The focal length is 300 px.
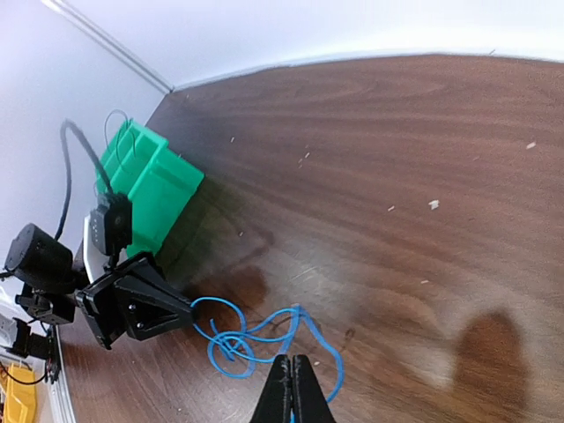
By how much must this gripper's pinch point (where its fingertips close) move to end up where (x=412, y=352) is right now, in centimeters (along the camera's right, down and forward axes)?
(7.5, 3.2, 6.3)

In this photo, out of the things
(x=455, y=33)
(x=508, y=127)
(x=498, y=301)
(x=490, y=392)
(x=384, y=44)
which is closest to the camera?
(x=490, y=392)

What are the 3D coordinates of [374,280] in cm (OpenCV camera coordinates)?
(6.0, 4.8, 19.3)

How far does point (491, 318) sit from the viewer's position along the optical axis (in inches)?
5.36

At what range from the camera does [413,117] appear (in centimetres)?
23.1

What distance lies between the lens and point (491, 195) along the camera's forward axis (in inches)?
6.54

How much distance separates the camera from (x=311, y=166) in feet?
0.917

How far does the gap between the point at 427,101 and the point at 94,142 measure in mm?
825

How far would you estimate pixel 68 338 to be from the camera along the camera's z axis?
1.630 feet

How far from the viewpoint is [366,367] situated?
0.551 ft

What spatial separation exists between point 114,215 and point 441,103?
299 millimetres

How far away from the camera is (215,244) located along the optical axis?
0.313 metres

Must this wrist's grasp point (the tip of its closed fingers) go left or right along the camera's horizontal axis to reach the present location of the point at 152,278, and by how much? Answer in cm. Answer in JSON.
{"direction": "left", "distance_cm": 12.6}

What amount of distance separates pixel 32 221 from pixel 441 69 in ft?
3.116

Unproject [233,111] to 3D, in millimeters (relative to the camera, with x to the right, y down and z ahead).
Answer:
(-81, -149, 433)

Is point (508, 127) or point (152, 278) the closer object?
point (508, 127)

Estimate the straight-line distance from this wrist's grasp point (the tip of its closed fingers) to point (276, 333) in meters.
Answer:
0.134

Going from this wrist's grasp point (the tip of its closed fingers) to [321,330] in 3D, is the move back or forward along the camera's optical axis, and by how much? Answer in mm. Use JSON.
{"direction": "forward", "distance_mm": 107}

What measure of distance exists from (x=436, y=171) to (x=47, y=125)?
87.5cm

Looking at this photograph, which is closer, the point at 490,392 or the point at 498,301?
the point at 490,392

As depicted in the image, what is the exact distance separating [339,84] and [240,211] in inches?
7.05

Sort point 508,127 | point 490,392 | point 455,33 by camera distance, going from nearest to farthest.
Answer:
point 490,392, point 508,127, point 455,33

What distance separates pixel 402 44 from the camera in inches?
11.41

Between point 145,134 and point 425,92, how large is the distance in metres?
0.367

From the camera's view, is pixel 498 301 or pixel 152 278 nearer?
pixel 498 301

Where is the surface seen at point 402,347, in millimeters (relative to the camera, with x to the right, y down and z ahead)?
(71, 85, 161)

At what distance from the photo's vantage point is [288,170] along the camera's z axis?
29.6 cm
